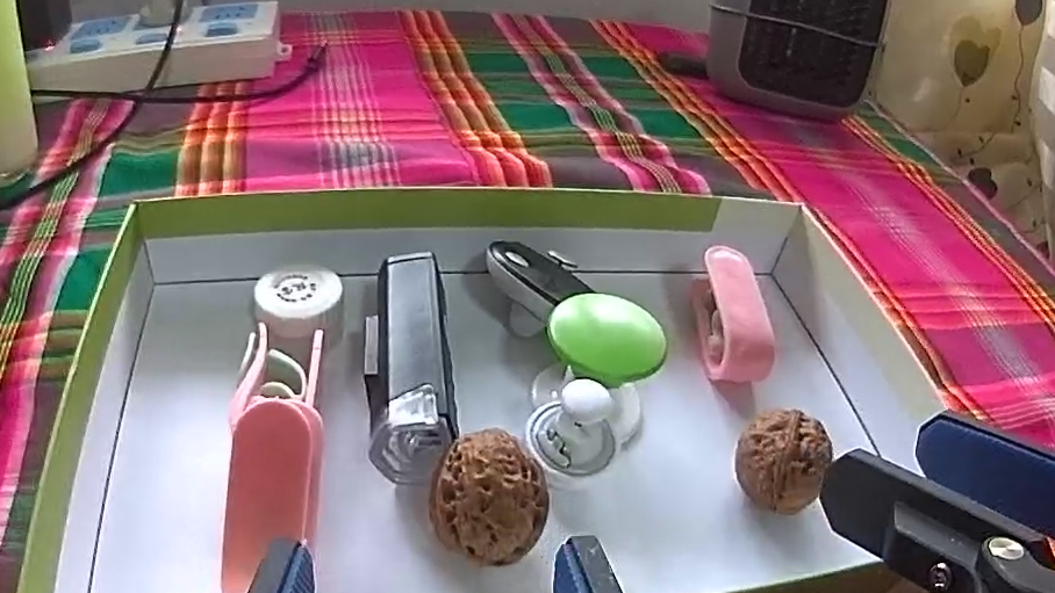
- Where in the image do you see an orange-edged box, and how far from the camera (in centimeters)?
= Not found
- Can you see a shallow box?
= Yes
- Locate a black flashlight with one point.
= <413, 368>
- Give a pixel on the green knob, and its distance along the optical axis in centimeters.
= <608, 339>, 19 centimetres
